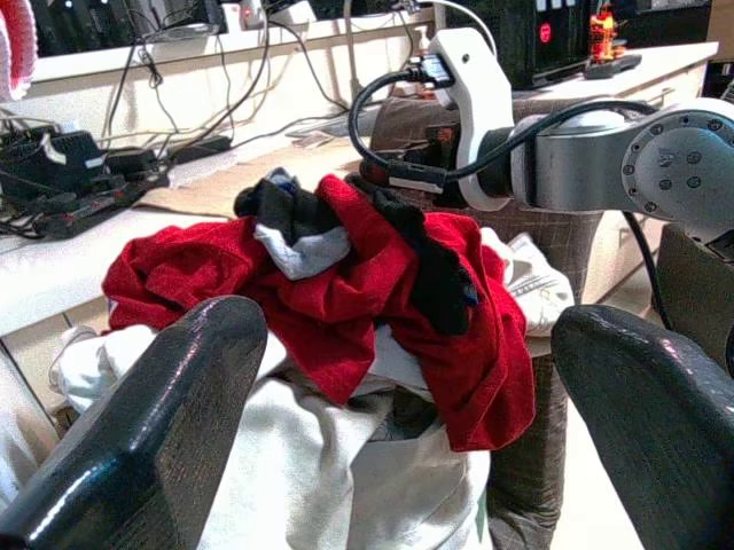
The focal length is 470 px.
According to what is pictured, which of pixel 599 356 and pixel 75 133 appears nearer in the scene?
pixel 599 356

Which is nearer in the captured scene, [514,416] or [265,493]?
[265,493]

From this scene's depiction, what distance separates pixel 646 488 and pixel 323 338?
0.251 metres

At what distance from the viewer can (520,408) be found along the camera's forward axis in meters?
0.344

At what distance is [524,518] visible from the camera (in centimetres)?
55.4

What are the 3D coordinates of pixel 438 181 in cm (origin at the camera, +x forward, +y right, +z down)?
(28.8, 4.3, -6.1)

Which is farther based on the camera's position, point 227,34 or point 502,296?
point 227,34

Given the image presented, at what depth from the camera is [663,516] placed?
69 mm

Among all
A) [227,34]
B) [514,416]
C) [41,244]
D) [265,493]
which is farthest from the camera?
[227,34]

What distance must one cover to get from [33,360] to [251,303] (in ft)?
1.720

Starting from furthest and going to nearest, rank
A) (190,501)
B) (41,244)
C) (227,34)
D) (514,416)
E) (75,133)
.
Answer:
(227,34) → (75,133) → (41,244) → (514,416) → (190,501)

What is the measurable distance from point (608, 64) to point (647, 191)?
1.069m

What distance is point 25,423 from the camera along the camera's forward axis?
0.407m

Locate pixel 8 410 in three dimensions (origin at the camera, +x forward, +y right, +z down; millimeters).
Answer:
(374, -297, 108)

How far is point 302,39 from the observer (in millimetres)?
1055

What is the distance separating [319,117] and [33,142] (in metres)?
0.604

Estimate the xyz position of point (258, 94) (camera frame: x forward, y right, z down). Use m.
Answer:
(1.046, -0.257, -0.424)

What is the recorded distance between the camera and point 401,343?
0.321m

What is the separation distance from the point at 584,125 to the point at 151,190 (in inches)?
27.19

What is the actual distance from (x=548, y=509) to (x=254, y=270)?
0.477m

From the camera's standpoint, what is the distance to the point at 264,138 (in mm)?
1036

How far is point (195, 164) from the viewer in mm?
923

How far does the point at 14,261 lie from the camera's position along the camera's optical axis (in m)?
0.557
